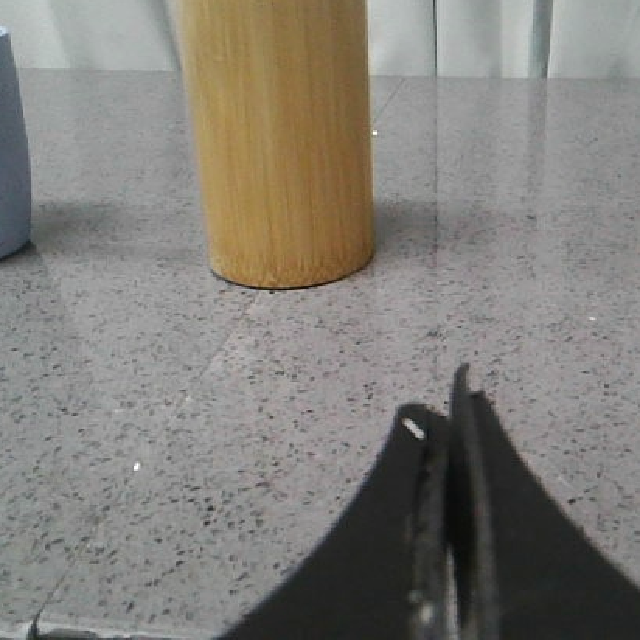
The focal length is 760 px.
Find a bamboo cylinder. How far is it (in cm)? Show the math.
Position in the image: (272, 41)
Edge pixels: (195, 132), (369, 125)
Span in pixels = √((369 − 195)² + (132 − 125)²) = 174 px
Actual span ≈ 7.5 cm
Distance from the camera = focal length × actual span / span in pixels = 760 × 7.5 / 174 = 32.8 cm
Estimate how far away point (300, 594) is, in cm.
6.8
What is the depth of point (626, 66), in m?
0.739
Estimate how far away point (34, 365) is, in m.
0.296
